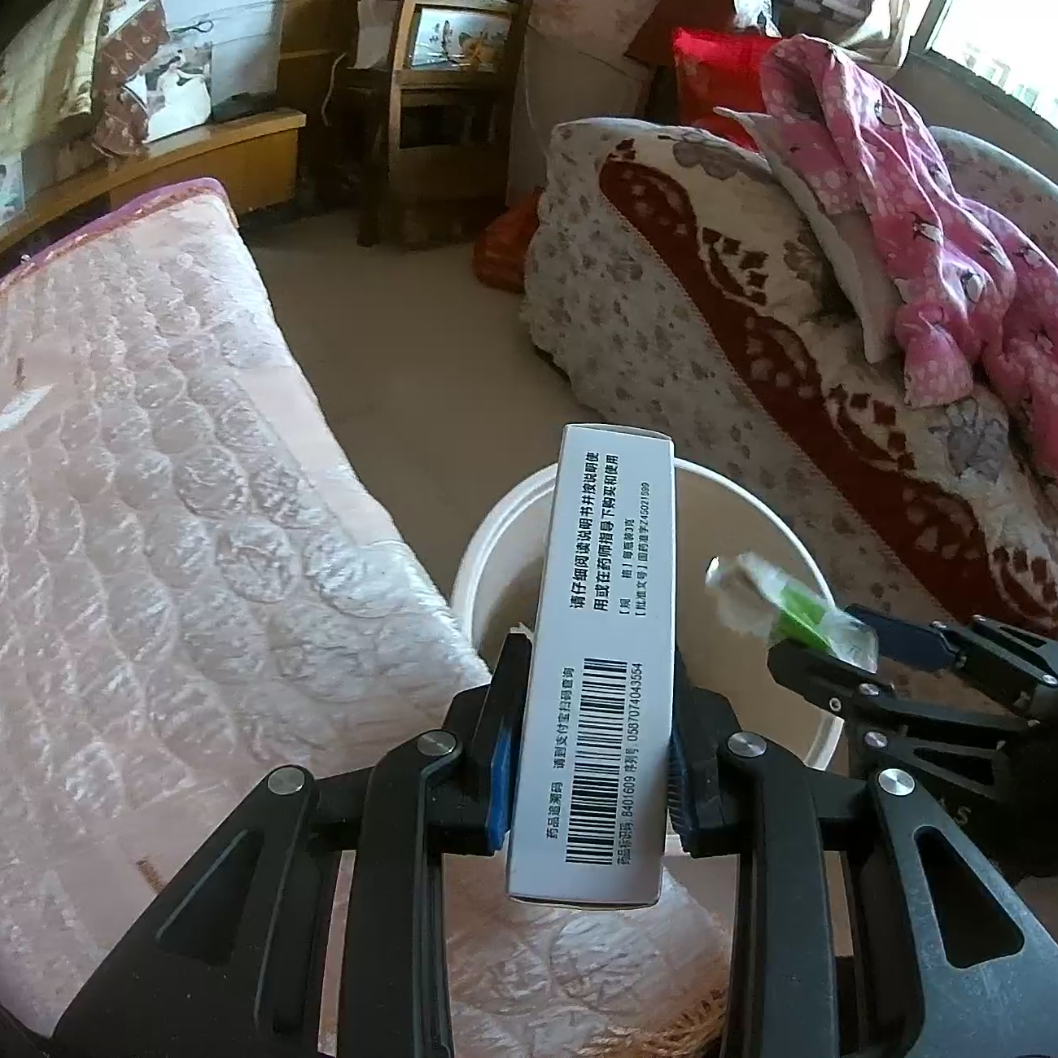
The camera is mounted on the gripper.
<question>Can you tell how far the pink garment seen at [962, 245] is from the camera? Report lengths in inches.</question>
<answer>About 16.5 inches</answer>
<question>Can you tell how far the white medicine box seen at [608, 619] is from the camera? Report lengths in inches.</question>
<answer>About 3.8 inches</answer>
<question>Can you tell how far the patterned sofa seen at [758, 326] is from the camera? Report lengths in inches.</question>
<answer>About 20.2 inches</answer>
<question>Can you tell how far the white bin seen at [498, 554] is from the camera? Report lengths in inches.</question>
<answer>About 12.2 inches</answer>
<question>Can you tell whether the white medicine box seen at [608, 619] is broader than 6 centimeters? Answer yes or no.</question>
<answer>No</answer>
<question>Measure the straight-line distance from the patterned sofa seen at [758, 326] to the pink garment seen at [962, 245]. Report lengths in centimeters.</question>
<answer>About 31.7 centimeters</answer>
